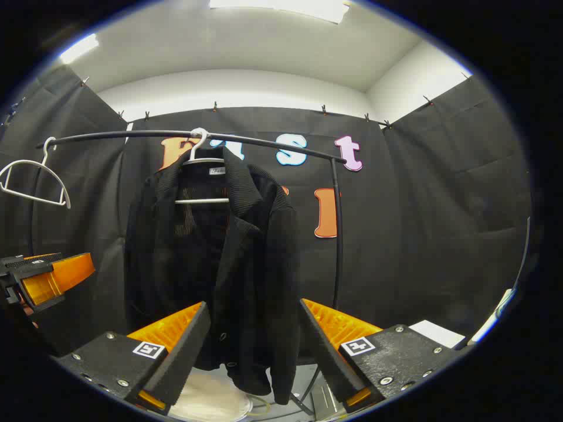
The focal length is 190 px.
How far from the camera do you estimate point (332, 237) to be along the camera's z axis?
104.0 cm

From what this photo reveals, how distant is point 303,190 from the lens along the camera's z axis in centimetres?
107.5

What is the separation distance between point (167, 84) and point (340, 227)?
7.018 feet

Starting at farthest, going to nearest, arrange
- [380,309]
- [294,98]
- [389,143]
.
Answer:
1. [294,98]
2. [389,143]
3. [380,309]

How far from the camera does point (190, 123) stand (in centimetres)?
106.2

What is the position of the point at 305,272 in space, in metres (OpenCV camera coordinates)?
(0.144, 0.385, 0.986)

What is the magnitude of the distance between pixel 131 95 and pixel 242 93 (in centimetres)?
110.6

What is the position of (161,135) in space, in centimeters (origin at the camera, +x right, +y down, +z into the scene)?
(-27.5, -21.1, 34.5)

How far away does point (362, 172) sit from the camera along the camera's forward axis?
112.8 centimetres

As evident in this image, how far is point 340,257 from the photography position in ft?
1.699

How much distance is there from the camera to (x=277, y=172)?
1.080m

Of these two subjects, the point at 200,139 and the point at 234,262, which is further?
the point at 200,139

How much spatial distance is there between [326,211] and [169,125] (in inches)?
48.98

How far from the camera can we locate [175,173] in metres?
0.338

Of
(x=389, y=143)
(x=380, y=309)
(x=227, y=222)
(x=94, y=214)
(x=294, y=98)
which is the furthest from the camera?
(x=294, y=98)

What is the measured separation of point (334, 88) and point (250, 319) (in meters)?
2.407

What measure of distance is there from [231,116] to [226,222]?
1.089 meters

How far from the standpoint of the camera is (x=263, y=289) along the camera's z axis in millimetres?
273

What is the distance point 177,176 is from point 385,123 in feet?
5.274

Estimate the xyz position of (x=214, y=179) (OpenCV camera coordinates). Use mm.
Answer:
(-137, -76, 366)

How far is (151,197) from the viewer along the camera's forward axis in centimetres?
35.2

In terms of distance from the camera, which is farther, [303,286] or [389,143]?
[389,143]

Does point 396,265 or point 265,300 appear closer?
point 265,300
